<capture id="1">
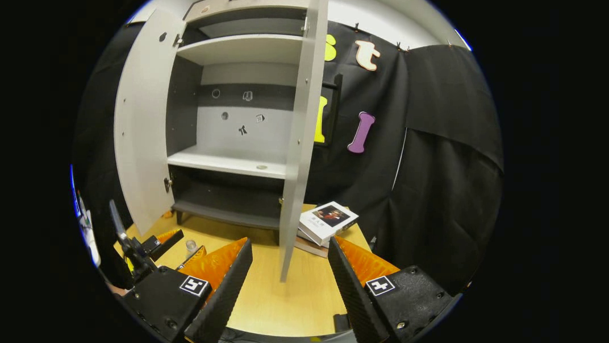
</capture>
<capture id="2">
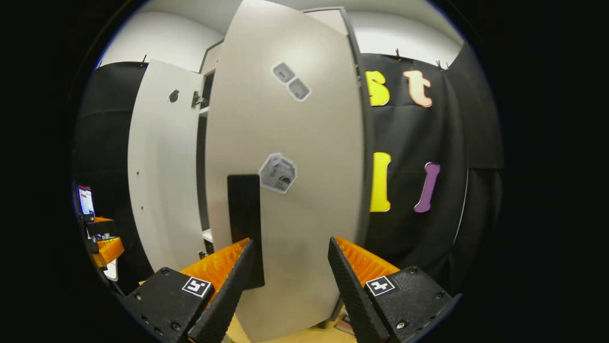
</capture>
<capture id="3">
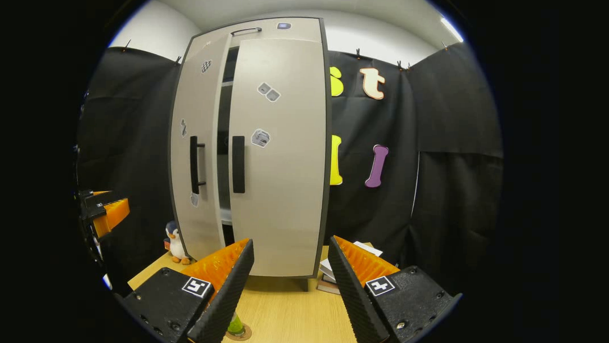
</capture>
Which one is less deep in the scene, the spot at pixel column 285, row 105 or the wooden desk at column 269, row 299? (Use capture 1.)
the wooden desk at column 269, row 299
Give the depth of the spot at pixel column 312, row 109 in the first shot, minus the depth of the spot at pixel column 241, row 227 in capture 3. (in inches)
-7.1 inches
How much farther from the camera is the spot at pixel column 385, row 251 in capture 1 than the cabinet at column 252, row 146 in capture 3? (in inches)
27.2 inches
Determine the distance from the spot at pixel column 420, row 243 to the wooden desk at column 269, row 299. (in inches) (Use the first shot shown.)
about 37.8 inches
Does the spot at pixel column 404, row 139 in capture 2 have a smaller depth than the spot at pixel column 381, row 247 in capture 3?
yes
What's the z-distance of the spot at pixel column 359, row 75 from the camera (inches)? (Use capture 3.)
about 35.9 inches
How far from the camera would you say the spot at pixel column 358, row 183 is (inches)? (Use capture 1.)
about 45.0 inches
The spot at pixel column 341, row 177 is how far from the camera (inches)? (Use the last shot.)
about 38.7 inches
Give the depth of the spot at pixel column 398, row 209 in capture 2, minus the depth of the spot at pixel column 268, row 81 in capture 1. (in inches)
6.5 inches
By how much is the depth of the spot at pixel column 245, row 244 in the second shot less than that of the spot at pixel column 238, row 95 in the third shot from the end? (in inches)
17.7 inches
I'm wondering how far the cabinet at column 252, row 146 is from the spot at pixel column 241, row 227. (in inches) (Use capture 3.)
about 9.3 inches
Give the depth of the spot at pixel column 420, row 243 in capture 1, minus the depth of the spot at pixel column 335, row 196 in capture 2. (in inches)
18.9 inches
